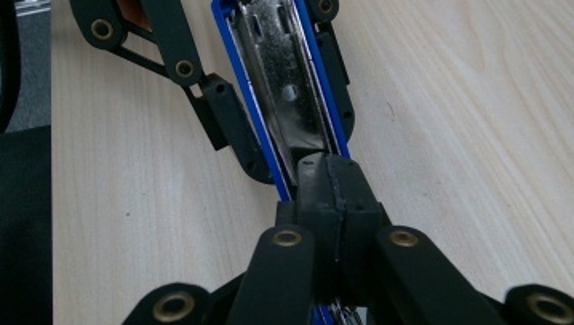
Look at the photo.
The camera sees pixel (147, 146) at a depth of 0.185 metres.
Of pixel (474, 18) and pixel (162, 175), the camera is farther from pixel (474, 18).
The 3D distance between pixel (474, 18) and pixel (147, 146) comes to 0.207 metres.
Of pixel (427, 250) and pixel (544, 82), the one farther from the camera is pixel (544, 82).
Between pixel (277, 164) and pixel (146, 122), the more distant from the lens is pixel (146, 122).
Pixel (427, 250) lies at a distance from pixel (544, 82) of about 0.182 metres.
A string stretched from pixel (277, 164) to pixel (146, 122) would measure 0.125 metres.
